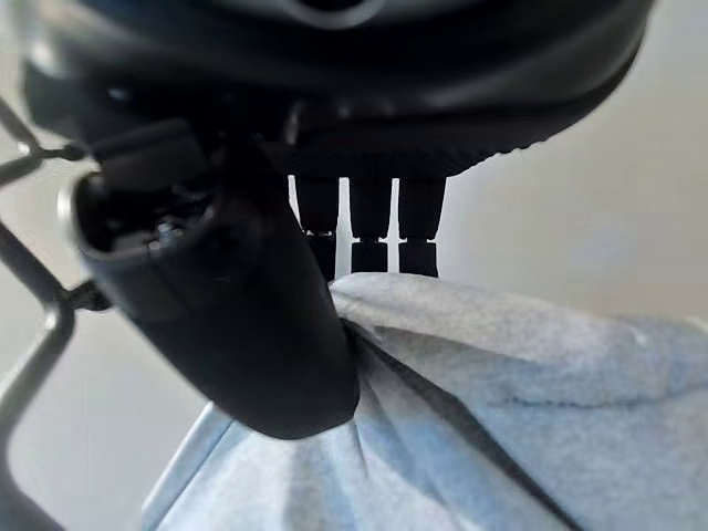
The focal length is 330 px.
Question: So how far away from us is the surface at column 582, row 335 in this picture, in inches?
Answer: 3.5in

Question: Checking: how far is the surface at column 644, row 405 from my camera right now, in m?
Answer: 0.088m

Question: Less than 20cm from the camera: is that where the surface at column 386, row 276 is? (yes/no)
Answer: yes

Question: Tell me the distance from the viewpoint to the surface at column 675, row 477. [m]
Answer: 0.081m

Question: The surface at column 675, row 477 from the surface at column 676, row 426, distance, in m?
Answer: 0.012m

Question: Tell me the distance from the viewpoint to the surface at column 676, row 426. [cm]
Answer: 8.6cm

